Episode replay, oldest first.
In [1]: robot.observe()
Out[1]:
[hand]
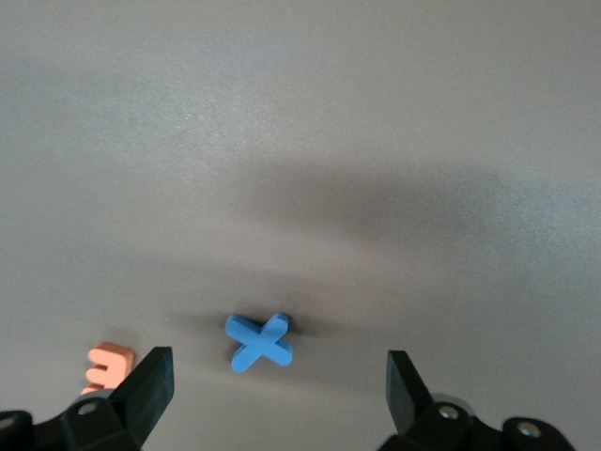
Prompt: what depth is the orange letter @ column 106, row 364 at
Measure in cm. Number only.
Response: 19.0

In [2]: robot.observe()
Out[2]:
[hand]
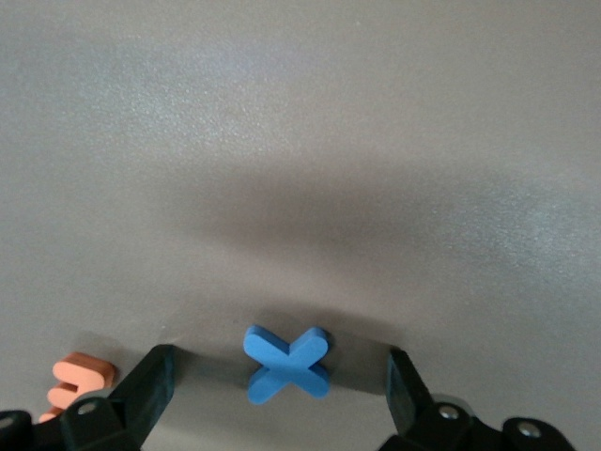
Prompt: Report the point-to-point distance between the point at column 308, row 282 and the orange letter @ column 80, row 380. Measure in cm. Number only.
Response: 9.6

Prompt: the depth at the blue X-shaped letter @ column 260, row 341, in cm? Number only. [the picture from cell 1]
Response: 18.6

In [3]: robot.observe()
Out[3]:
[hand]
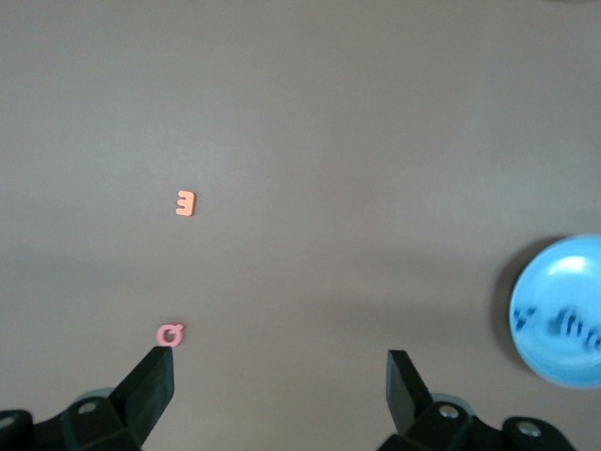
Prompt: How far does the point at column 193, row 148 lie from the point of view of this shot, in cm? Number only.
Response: 48.4

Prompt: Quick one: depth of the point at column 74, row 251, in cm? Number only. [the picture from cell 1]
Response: 18.7

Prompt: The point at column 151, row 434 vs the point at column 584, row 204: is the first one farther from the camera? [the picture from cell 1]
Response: yes

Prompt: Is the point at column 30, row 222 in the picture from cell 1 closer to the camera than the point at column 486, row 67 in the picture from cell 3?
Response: yes

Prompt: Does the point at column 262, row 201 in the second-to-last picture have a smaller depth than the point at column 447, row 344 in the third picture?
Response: yes

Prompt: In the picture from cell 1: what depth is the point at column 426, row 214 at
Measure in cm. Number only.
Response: 18.0

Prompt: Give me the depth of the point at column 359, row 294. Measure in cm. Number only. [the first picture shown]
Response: 18.8

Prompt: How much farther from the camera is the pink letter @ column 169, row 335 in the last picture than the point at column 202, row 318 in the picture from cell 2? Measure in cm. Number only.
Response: 35.4

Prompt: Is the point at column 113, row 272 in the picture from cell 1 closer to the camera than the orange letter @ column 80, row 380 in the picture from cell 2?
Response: no

